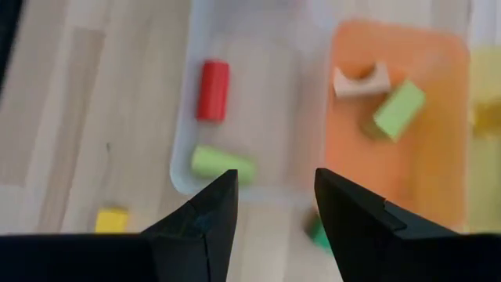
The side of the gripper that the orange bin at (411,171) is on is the right.
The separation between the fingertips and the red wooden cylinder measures one hundred fifty-eight millimetres.
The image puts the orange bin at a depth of two hundred eighty-two millimetres.
